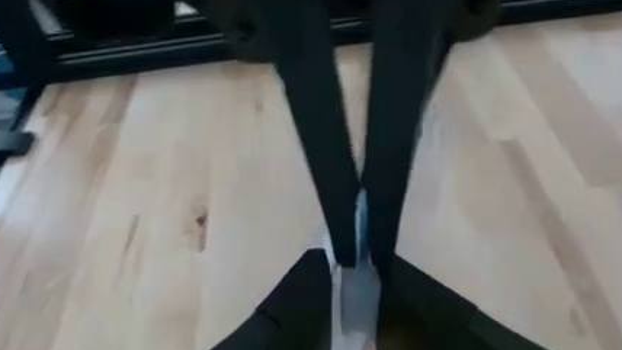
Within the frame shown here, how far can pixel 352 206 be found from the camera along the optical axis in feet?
0.296

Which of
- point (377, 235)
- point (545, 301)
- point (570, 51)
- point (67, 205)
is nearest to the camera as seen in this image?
point (377, 235)

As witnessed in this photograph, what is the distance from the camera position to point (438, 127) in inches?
14.98

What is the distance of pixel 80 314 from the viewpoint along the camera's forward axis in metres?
0.289

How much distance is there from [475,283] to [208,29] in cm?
36.4

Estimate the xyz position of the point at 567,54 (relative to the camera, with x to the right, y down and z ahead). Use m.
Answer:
(0.230, -0.108, 0.431)

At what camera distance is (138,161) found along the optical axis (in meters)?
0.387

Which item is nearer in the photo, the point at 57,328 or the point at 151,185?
the point at 57,328

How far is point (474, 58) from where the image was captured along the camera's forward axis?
0.442 m

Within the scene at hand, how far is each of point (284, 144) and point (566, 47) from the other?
0.908 feet

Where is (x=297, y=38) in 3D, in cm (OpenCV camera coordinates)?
(-0.3, -2.8, 9.8)

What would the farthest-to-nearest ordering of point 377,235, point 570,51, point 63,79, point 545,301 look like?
point 63,79 → point 570,51 → point 545,301 → point 377,235

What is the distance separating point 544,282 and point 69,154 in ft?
1.230

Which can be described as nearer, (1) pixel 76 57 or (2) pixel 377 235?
(2) pixel 377 235

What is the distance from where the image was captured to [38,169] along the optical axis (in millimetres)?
394

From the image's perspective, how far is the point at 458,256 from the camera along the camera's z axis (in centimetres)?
29.2

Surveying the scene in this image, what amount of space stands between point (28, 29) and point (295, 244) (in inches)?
13.73

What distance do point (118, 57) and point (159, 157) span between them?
151mm

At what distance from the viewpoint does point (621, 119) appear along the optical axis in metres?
0.365

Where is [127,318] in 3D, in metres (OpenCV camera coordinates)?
(-0.112, 0.088, 0.284)

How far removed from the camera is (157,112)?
0.434 meters

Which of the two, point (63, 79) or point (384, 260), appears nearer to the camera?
point (384, 260)

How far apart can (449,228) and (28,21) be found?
1.387 ft
